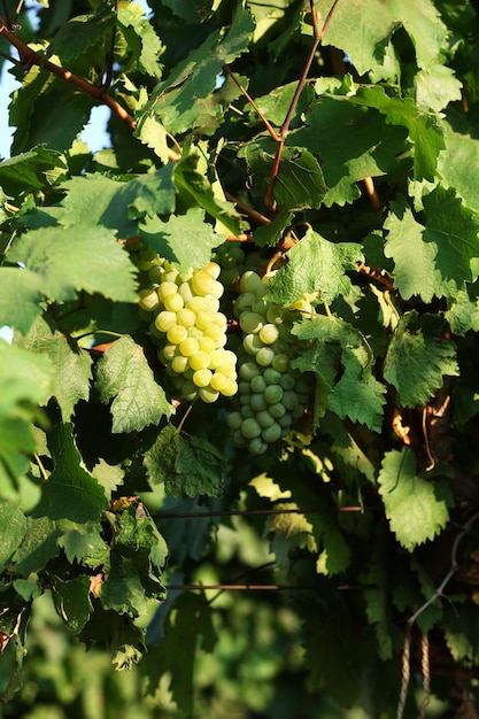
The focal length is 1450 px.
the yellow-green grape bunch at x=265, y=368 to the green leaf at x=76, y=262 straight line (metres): 0.31
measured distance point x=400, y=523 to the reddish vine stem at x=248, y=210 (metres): 0.38
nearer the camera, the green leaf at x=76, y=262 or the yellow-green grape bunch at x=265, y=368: green leaf
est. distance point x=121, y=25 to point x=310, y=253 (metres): 0.30
